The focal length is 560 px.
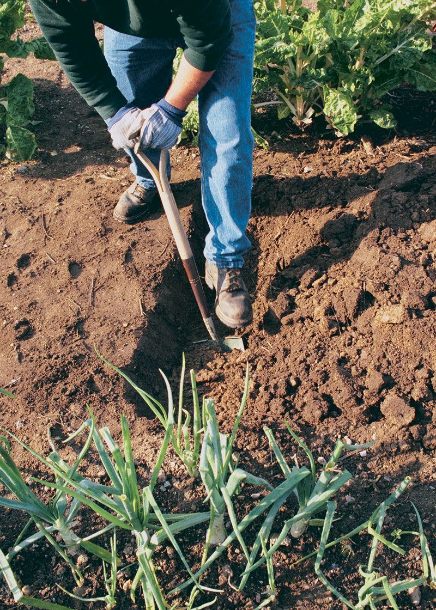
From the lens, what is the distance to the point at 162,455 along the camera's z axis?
5.16ft

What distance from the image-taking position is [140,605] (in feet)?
5.99

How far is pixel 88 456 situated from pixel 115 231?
1.41 m

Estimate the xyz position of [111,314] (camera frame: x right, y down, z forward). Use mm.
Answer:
(-525, 47, 2762)

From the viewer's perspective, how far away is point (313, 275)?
286 cm

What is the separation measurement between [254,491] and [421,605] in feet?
2.12

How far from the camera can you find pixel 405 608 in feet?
5.86

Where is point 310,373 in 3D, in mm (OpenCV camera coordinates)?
(412, 303, 2473)

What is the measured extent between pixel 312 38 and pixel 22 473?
2.66 m

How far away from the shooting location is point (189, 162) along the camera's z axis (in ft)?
11.8

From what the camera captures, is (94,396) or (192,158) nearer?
(94,396)

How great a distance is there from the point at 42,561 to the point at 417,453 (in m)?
1.44

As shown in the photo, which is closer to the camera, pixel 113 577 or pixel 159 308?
pixel 113 577

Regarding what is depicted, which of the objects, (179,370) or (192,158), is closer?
(179,370)

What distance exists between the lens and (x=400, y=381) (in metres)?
2.38

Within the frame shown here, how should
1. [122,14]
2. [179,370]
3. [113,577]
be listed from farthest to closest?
[179,370], [122,14], [113,577]

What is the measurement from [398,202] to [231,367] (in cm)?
129

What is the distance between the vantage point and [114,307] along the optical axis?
2.79 meters

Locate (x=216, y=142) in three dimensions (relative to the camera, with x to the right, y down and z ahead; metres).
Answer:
(-0.01, -0.76, 2.60)

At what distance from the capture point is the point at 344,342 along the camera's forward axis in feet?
8.45

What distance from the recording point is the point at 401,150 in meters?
3.38

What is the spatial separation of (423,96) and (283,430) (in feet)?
8.76

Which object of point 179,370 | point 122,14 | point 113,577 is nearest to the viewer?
point 113,577
